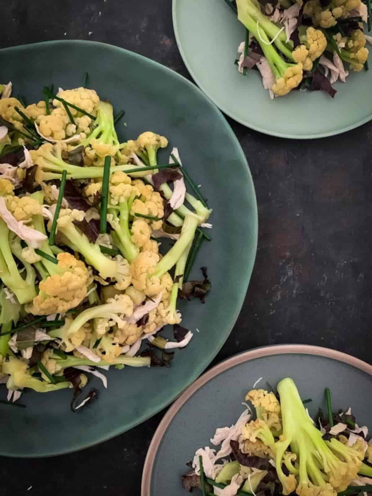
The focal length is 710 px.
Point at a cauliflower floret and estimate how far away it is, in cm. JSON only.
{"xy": [62, 287], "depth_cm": 43.2}
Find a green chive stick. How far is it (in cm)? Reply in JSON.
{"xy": [104, 196], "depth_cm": 45.3}
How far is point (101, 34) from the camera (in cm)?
54.7
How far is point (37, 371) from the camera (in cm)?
49.0
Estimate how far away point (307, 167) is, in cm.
54.9
